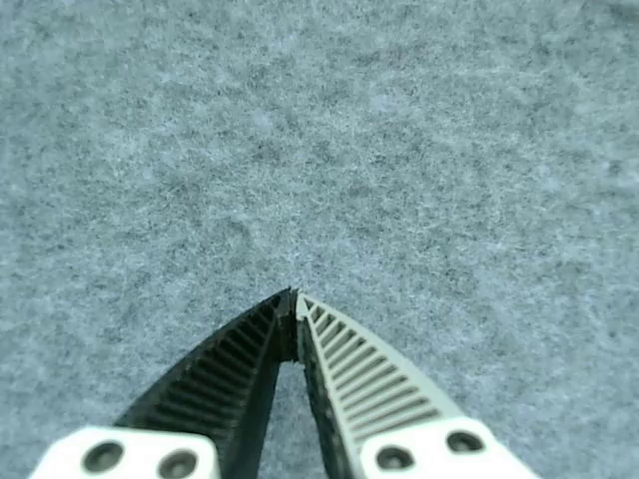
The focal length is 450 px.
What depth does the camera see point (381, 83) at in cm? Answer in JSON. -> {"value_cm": 14.1}
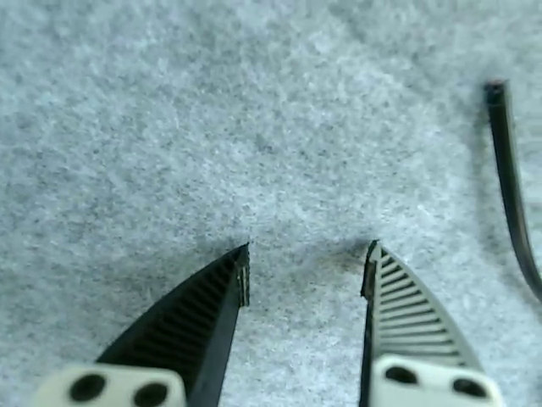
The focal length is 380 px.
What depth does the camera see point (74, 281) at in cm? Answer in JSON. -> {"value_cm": 13.2}
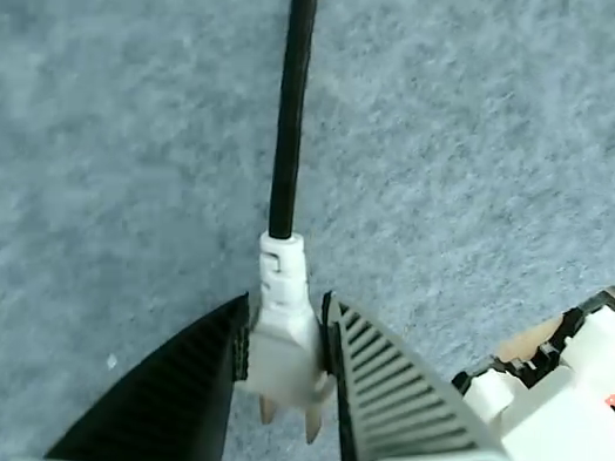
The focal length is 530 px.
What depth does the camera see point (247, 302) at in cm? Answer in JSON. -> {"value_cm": 12.7}
